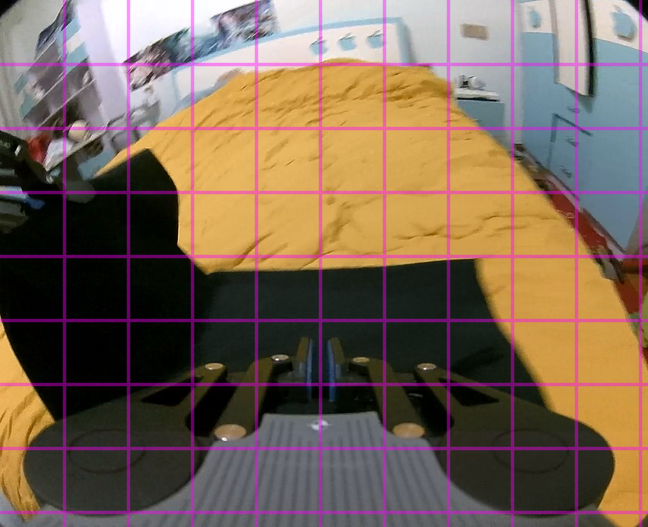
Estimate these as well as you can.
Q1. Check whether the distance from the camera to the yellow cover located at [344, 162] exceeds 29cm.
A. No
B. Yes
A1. B. Yes

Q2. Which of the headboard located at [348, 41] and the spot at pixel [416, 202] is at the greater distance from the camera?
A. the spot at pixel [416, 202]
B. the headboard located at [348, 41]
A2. B. the headboard located at [348, 41]

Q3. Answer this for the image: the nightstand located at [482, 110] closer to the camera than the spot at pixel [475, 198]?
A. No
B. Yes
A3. A. No

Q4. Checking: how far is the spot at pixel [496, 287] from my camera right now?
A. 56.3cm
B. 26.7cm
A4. B. 26.7cm

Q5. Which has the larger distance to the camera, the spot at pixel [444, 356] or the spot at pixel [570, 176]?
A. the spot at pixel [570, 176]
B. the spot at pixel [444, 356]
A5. A. the spot at pixel [570, 176]

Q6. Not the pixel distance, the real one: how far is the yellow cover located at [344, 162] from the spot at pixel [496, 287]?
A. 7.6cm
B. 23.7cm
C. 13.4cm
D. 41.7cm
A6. D. 41.7cm

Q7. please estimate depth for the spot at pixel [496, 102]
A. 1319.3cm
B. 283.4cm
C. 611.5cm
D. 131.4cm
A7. D. 131.4cm

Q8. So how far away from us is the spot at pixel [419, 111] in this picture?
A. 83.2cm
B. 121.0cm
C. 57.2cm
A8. A. 83.2cm

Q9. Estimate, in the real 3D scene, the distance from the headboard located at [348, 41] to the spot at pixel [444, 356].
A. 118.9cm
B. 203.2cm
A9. B. 203.2cm

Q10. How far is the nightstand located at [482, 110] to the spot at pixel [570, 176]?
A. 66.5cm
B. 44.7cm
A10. A. 66.5cm

